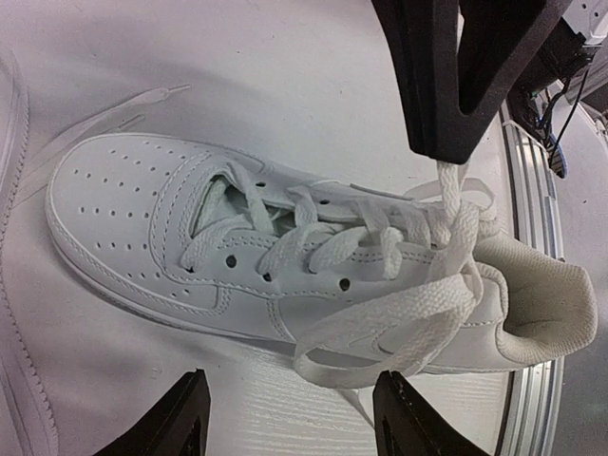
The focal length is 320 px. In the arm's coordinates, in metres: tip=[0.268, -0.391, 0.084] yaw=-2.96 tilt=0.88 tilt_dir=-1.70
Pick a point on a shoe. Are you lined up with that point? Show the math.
Shoe: pixel (123, 204)
Going straight down, the gripper lands at: (247, 368)
Gap right in the image ≈ -0.064 m
Gap up in the image ≈ 0.062 m
Image right, in the arm's axes = (cos(yaw), sin(yaw)) = (cos(-2.96), sin(-2.96)) = (-0.984, -0.181)
Image up, in the arm's axes = (-sin(yaw), cos(yaw)) = (0.181, -0.984)
Move = gap right × image right + gap up × image up = -0.064 × (-0.984, -0.181) + 0.062 × (0.181, -0.984) = (0.074, -0.049) m
Target = tip + move = (0.268, -0.391) + (0.074, -0.049) = (0.342, -0.440) m
Distance to move = √(0.074² + (-0.049)²) = 0.089 m
Lined up (within 0.02 m)? 0.089 ≥ 0.02, so no
